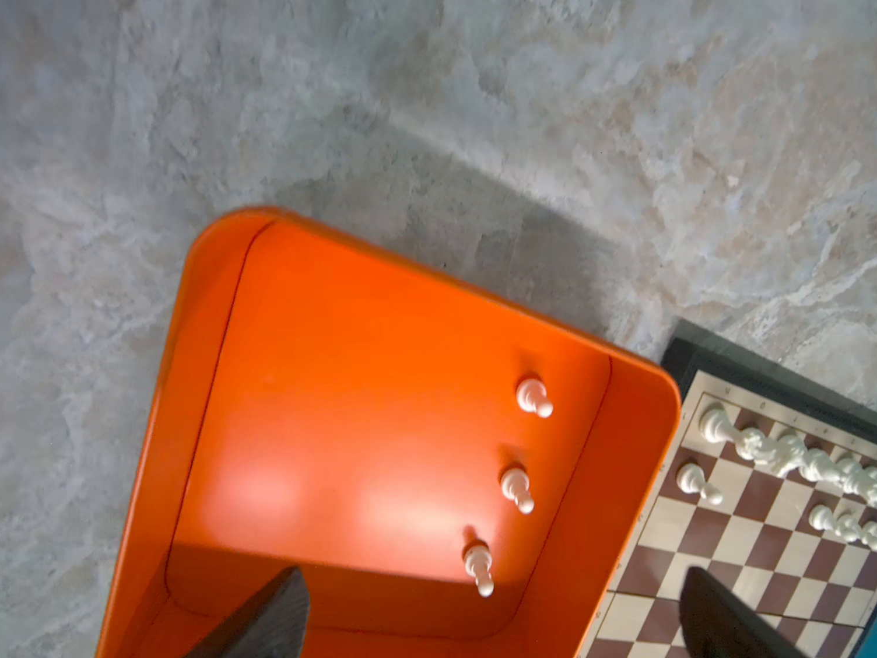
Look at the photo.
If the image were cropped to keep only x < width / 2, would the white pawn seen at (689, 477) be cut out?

yes

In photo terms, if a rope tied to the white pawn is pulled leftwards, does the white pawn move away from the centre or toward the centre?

toward the centre

